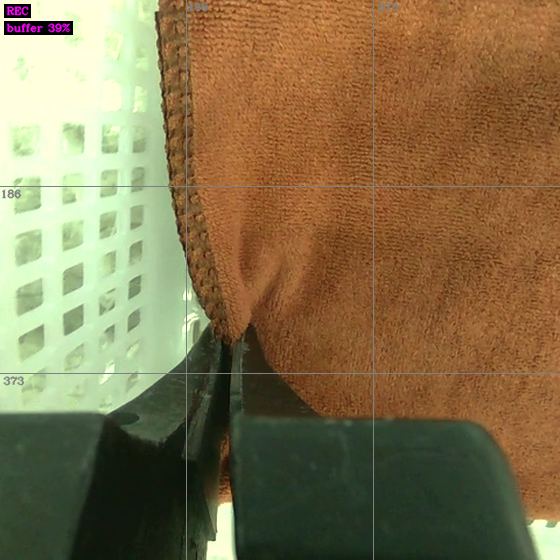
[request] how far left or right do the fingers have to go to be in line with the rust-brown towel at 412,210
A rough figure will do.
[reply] 5 centimeters to the right
